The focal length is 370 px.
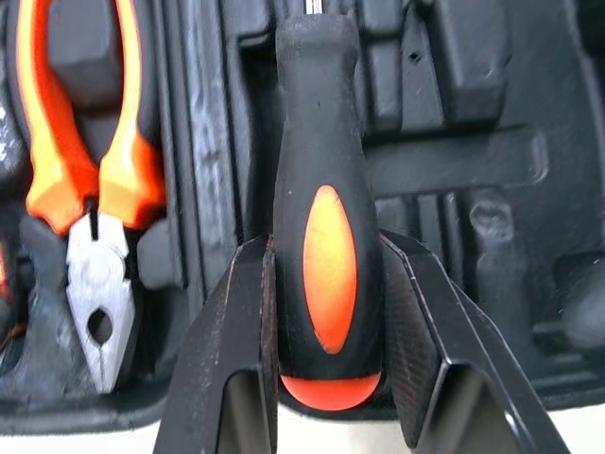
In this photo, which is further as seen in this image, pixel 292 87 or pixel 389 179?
pixel 389 179

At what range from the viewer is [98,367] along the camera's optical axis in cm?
12.0

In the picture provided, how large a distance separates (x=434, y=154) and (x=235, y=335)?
0.305ft

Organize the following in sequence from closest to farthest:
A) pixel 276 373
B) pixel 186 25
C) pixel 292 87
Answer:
pixel 276 373, pixel 292 87, pixel 186 25

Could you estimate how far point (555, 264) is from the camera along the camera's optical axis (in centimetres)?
11.5

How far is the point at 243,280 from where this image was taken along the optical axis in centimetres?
7.1

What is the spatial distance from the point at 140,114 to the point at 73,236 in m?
0.047

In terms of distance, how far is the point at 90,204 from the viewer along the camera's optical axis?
0.418ft

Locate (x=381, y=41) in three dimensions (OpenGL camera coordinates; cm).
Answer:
(2.5, 5.9, -11.8)

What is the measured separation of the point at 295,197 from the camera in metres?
0.081

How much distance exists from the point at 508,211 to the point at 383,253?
56 millimetres

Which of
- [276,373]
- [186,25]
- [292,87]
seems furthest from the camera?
[186,25]

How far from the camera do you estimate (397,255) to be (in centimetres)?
7.6

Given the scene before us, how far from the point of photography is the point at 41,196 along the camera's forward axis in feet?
0.407

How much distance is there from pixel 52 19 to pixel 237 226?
102 millimetres

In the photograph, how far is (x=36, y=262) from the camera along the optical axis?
0.129m

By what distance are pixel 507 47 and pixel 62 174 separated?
0.148m

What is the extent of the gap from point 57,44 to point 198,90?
58 millimetres

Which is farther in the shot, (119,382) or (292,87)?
(119,382)

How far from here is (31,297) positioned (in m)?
0.128

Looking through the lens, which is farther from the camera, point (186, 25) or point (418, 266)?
point (186, 25)

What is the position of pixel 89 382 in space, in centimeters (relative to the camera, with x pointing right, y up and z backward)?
(-7.2, -5.2, -12.3)

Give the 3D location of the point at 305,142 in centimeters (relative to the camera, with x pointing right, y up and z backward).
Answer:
(0.1, 1.9, -8.5)
